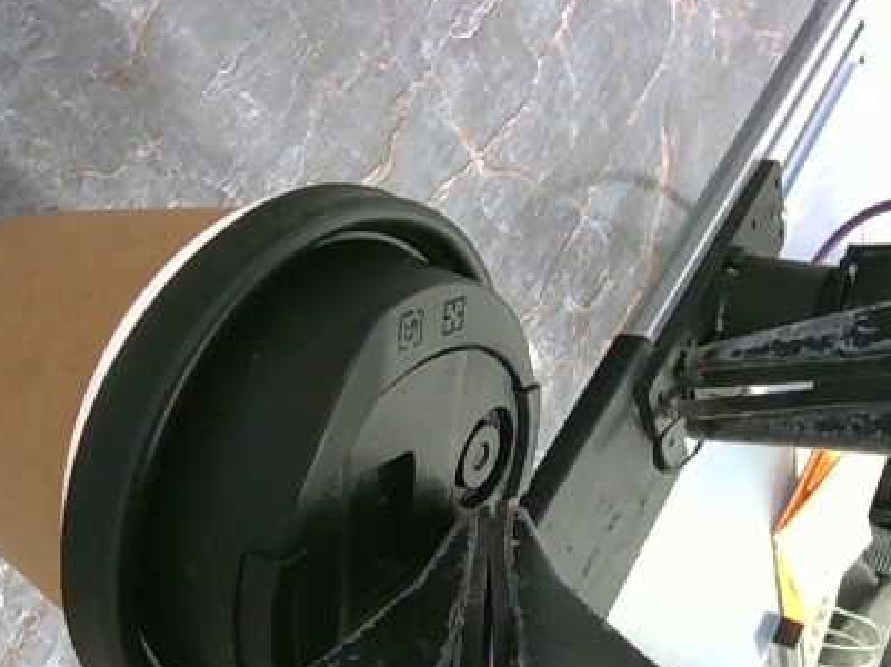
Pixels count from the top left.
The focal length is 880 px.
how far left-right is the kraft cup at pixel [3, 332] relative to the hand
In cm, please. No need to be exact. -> 7 to the left
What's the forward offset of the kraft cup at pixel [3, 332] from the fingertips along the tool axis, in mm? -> 10
